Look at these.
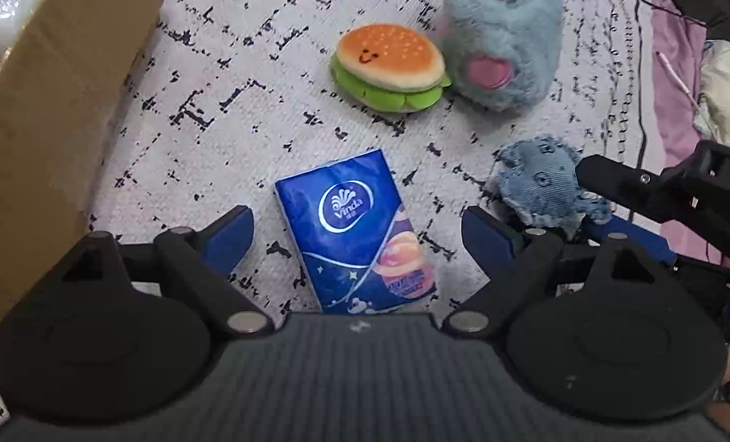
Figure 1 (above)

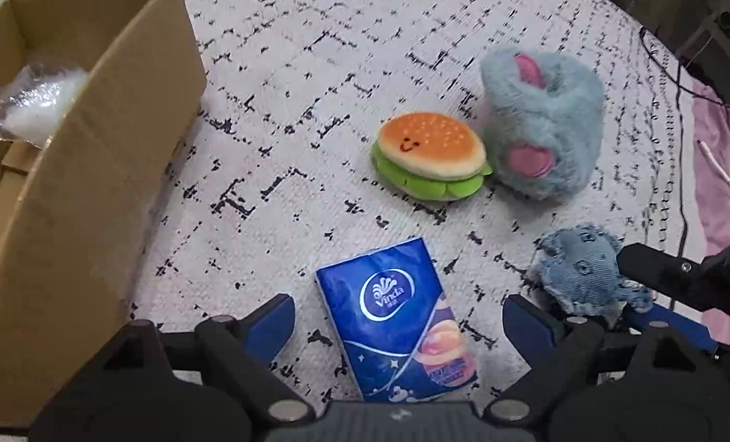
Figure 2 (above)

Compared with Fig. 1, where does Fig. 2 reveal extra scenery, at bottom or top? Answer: top
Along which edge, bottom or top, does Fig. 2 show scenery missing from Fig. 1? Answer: top
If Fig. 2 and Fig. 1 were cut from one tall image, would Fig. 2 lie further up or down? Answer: up
